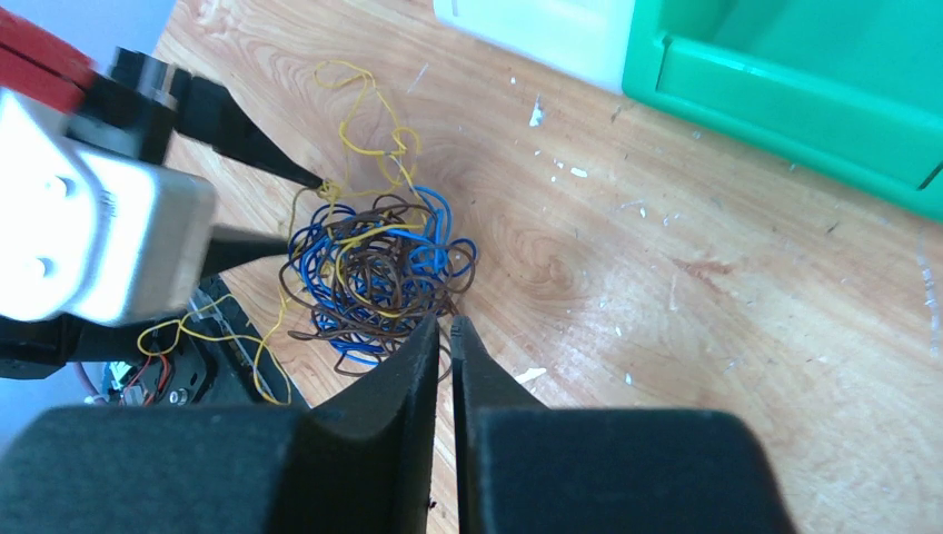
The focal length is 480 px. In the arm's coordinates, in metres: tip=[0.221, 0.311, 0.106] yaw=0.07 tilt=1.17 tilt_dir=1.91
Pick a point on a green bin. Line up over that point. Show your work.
Green bin: at (803, 75)
Going straight down, the gripper lands at: (558, 343)
Gap right in the picture ≈ 0.104 m
Gap up in the picture ≈ 0.080 m
Picture right, in the arm's axes = (cos(yaw), sin(yaw)) = (cos(0.07), sin(0.07)) = (0.998, 0.070)
Picture up, in the arm's axes = (-sin(yaw), cos(yaw)) = (-0.070, 0.998)
Move = gap right · picture right + gap up · picture up = 0.104 · (0.998, 0.070) + 0.080 · (-0.070, 0.998) = (0.098, 0.087) m
Goal = tip + move = (0.221, 0.311) + (0.098, 0.087) = (0.319, 0.398) m
Distance to move = √(0.098² + 0.087²) = 0.131 m
Lined up before moving (within 0.02 m)? 0.131 ≥ 0.02, so no
